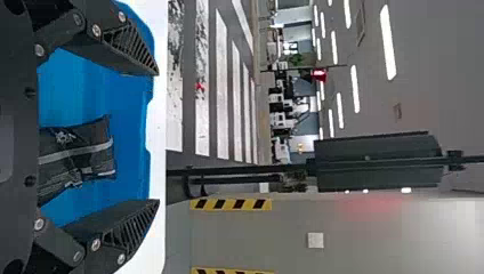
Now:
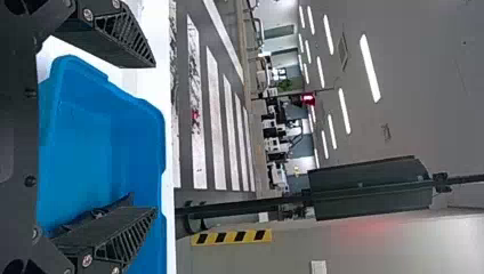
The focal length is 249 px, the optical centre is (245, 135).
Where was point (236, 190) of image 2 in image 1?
[239, 160]
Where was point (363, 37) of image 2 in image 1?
[385, 9]
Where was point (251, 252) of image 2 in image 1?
[249, 220]
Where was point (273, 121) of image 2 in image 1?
[280, 96]
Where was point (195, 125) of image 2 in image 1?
[200, 90]
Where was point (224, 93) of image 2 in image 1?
[232, 60]
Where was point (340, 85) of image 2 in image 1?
[354, 62]
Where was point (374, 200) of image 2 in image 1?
[381, 174]
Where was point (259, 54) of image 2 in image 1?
[271, 25]
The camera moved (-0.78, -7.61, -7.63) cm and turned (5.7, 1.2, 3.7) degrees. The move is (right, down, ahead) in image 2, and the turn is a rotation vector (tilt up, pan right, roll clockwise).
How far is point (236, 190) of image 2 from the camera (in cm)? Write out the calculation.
In image 1: (239, 160)
Lens distortion: small
Corrected for the turn = (239, 160) rotated by (-5.7, -1.2, -3.7) degrees = (236, 186)
Shift in y = 186 - 190 = -4 px, too small to triangulate
Depth: about 453.2 cm
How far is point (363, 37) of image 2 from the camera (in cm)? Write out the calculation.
In image 1: (385, 9)
Lens distortion: small
Corrected for the turn = (385, 9) rotated by (-5.7, -1.2, -3.7) degrees = (365, 32)
Shift in y = 32 - 37 = -5 px, too small to triangulate
Depth: about 448.1 cm
